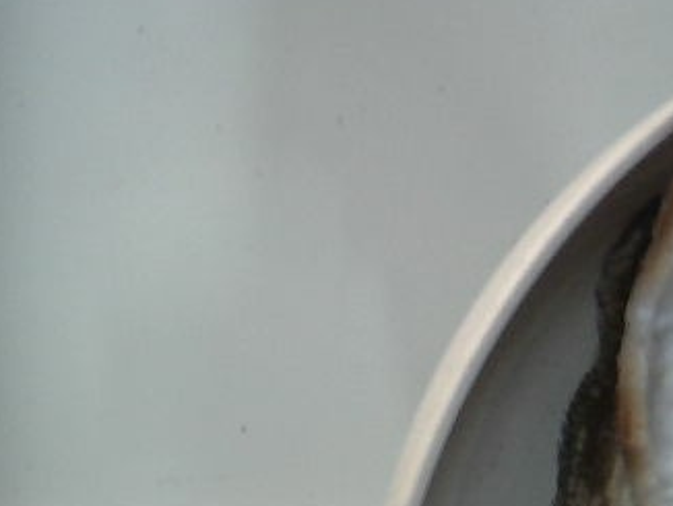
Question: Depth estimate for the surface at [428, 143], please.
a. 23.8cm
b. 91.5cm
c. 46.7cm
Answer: a

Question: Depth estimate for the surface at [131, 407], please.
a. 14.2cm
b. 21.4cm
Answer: b

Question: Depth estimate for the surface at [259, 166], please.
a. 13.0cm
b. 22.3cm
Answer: b

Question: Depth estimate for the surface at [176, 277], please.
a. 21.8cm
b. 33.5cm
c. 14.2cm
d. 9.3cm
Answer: a

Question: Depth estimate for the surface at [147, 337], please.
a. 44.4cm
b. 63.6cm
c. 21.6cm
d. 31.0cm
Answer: c

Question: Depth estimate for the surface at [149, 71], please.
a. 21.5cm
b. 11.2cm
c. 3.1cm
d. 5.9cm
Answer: a

